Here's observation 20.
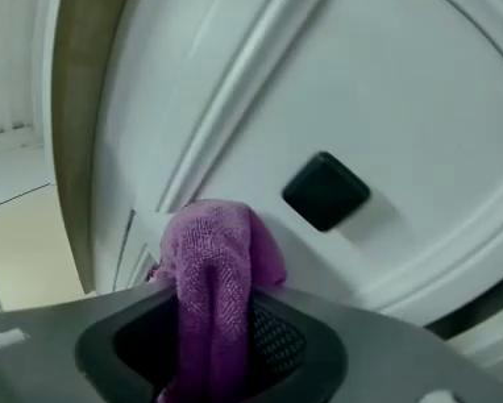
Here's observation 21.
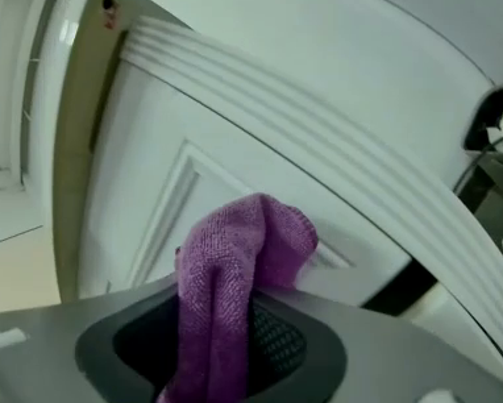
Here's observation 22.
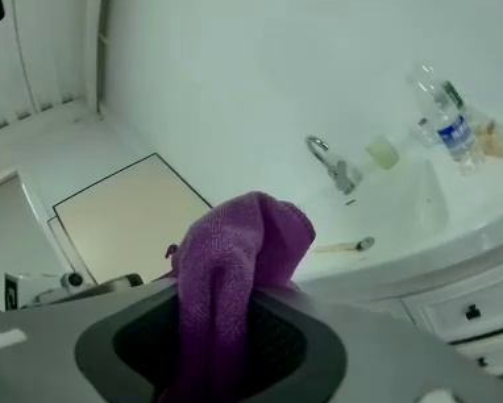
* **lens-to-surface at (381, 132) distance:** 624 mm
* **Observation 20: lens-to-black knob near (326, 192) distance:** 84 mm
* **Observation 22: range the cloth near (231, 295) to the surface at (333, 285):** 410 mm
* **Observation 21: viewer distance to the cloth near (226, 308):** 84 mm
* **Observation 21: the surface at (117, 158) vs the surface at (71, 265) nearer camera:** the surface at (117, 158)
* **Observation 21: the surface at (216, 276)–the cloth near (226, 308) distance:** 15 mm
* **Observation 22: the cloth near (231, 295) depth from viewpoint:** 84 mm
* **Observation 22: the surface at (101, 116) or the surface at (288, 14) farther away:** the surface at (101, 116)
